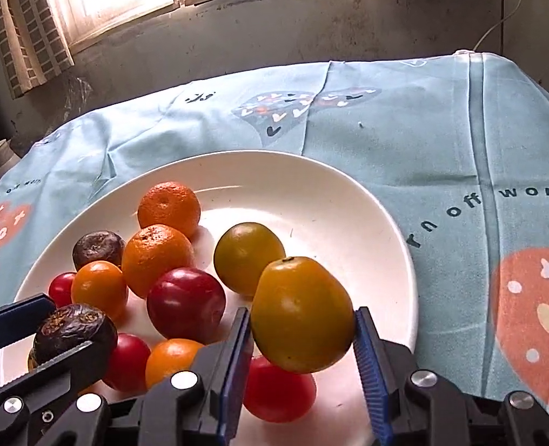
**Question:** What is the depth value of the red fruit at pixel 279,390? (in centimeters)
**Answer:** Close to 12cm.

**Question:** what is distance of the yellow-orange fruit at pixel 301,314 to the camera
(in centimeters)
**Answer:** I'd estimate 10cm.

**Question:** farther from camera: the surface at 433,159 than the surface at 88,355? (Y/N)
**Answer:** Y.

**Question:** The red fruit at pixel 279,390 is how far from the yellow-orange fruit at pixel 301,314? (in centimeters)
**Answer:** It comes to 4cm.

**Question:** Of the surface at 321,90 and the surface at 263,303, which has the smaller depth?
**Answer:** The surface at 263,303 is closer.

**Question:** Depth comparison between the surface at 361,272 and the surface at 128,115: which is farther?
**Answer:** The more distant is the surface at 128,115.

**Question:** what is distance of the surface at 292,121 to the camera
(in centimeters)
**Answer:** I'd say 31cm.

